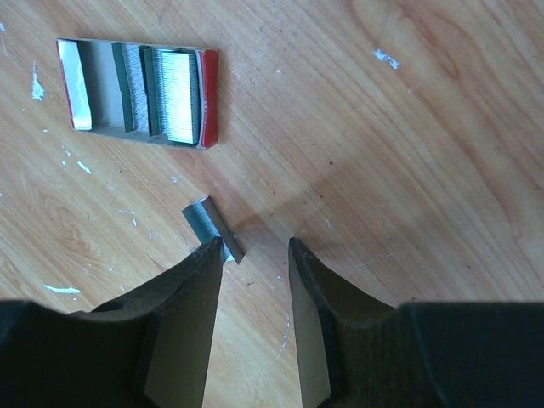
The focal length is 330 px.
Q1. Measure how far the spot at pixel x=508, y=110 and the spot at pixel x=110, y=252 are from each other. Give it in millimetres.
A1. 202 millimetres

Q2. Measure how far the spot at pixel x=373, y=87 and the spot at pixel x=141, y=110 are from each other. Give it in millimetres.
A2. 94 millimetres

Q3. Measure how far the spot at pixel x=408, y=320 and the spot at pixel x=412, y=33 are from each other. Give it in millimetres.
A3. 101 millimetres

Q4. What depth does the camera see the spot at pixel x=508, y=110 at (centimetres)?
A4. 10.4 centimetres

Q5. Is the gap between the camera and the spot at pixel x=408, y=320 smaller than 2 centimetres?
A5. Nope

